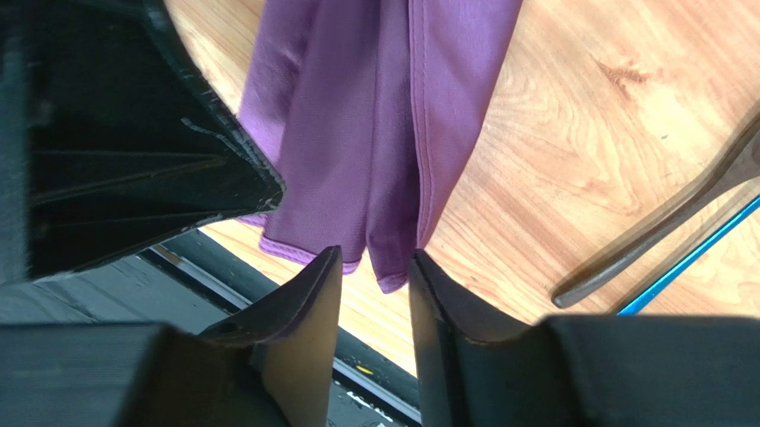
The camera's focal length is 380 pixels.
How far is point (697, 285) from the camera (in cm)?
21.4
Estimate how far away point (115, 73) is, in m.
0.08
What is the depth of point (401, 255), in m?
0.17
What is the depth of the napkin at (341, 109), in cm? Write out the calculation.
Actual size ≈ 11.1 cm
Endpoints: (246, 79), (471, 152)
Apparent size = √((471 − 246)² + (152 − 79)²) = 237 px
Distance = focal length × actual size / apparent size = 380 × 11.1 / 237 = 17.8 cm
